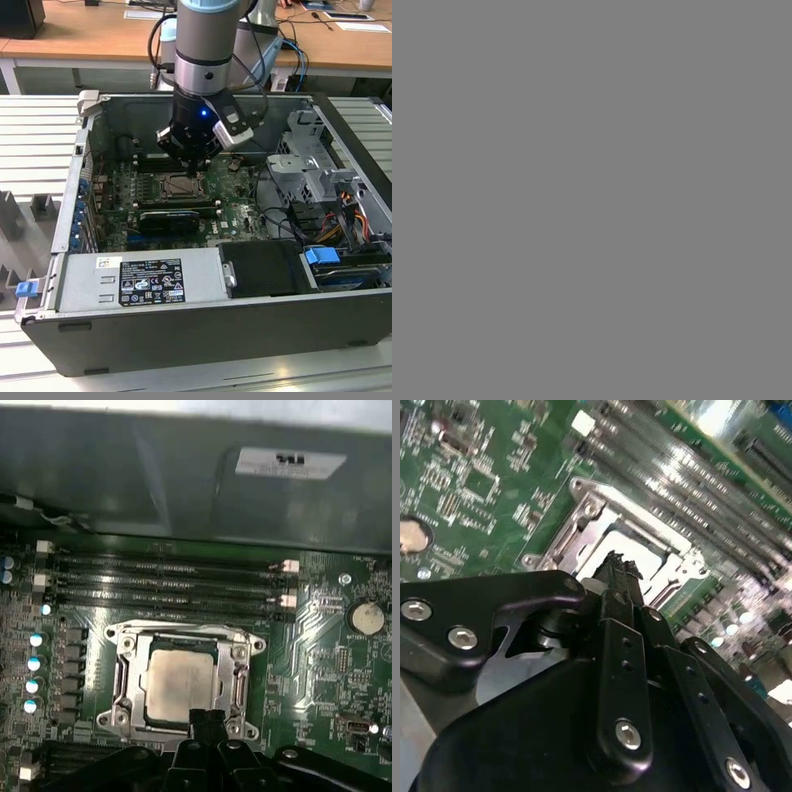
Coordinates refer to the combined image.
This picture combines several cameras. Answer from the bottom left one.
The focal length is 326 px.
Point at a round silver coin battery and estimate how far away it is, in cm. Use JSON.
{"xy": [367, 617], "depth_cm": 19.9}
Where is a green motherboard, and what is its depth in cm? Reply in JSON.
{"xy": [327, 645], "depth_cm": 20.5}
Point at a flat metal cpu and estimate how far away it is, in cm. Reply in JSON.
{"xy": [180, 684], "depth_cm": 19.7}
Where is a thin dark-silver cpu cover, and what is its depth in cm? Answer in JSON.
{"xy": [239, 682], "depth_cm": 19.9}
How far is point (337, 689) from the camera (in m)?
0.204
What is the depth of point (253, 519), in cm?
15.8
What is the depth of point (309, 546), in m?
0.203
